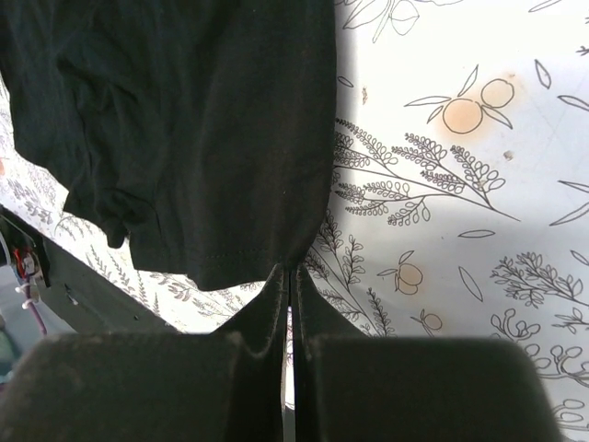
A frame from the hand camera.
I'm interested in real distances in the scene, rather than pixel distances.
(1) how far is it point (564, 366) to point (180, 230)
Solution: 18.8 cm
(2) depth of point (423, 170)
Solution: 12.4 cm
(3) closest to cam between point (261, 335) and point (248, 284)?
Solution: point (261, 335)
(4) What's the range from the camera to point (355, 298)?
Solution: 15.9 cm
